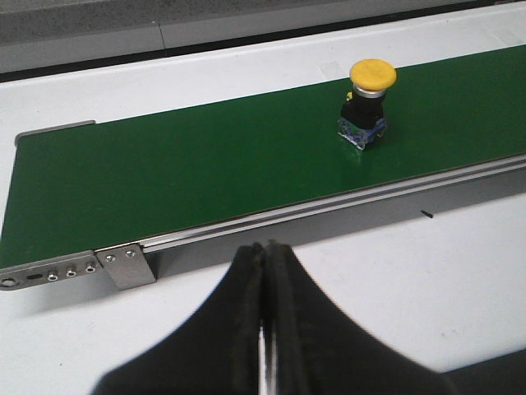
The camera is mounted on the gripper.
Suppose the yellow button at (373, 74) gets flicked horizontally so it leaves the picture as soon as possible. Does it go right or left?
=> right
Splitting the image down the middle, would the left piece hold less or more of the yellow button at (373, 74) than the right piece?
=> less
